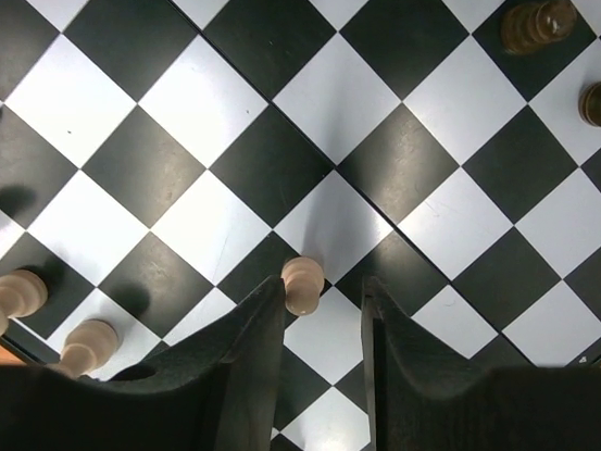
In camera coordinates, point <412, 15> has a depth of 15 centimeters.
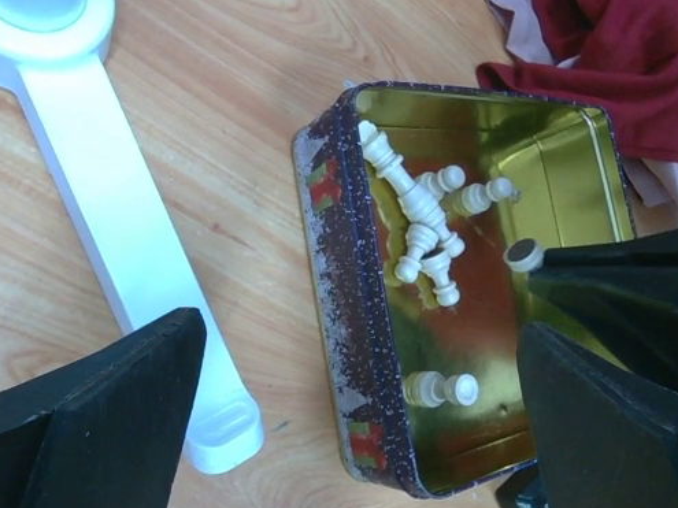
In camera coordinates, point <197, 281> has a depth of 25 centimeters.
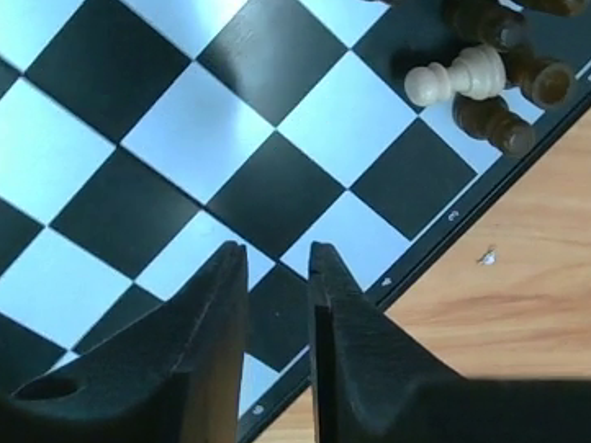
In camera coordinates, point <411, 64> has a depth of 21 centimeters.
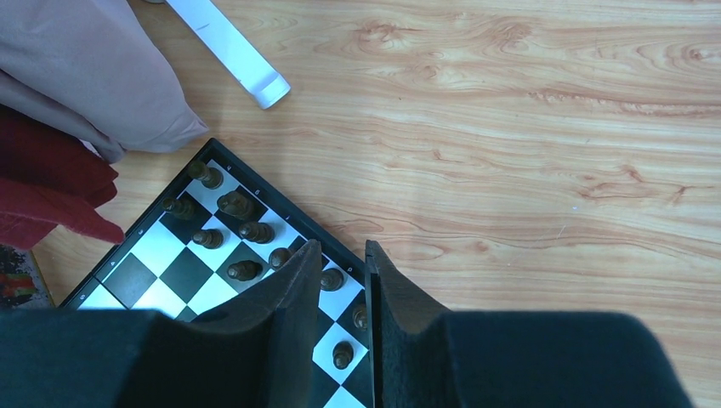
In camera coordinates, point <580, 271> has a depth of 29 centimeters.
